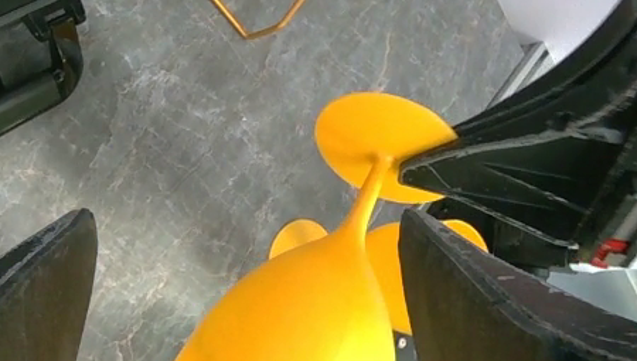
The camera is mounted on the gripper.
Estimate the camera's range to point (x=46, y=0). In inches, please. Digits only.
14

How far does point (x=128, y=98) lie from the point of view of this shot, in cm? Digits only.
45

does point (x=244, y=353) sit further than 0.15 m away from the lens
Yes

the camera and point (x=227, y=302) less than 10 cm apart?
No

